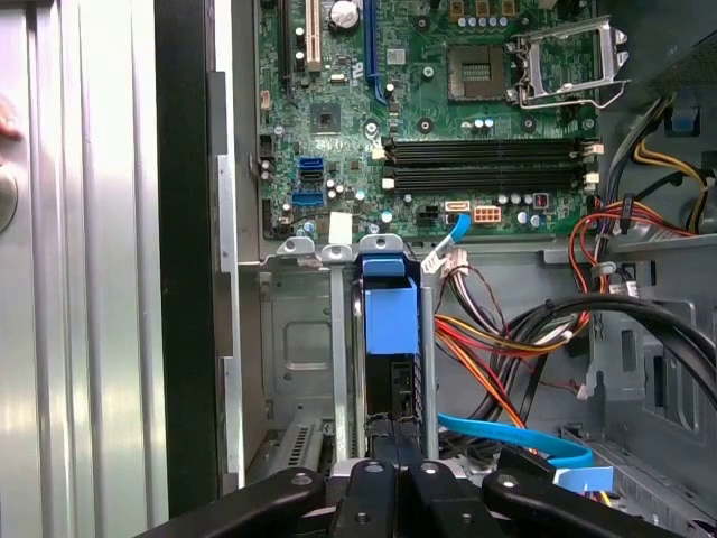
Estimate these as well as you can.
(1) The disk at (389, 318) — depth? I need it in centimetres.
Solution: Its depth is about 17.7 centimetres.
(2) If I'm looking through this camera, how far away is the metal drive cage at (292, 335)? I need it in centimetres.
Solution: The camera is 33.1 centimetres from the metal drive cage at (292, 335).
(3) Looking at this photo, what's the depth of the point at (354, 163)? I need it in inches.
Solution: It's 12.3 inches away.
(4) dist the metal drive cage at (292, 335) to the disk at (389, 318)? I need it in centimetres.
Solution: ~16.8 centimetres
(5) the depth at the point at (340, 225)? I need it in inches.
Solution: 10.5 inches or so.
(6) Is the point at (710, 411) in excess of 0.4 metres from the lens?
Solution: No
